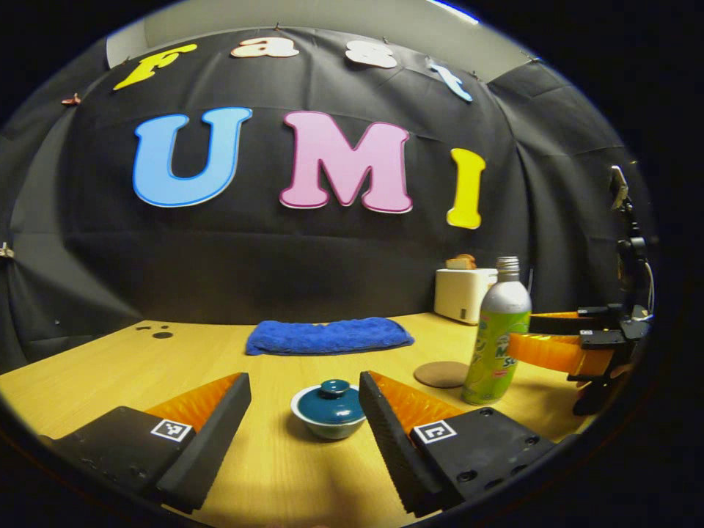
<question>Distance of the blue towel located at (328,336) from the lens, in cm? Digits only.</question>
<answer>47.2</answer>
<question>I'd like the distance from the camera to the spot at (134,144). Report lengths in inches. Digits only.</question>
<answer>14.0</answer>
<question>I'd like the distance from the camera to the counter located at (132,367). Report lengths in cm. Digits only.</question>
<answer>21.9</answer>
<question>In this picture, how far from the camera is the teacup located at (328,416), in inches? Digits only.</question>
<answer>6.0</answer>
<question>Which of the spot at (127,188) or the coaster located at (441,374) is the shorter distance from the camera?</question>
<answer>coaster located at (441,374)</answer>
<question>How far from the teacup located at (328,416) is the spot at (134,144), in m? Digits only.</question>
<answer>0.806</answer>
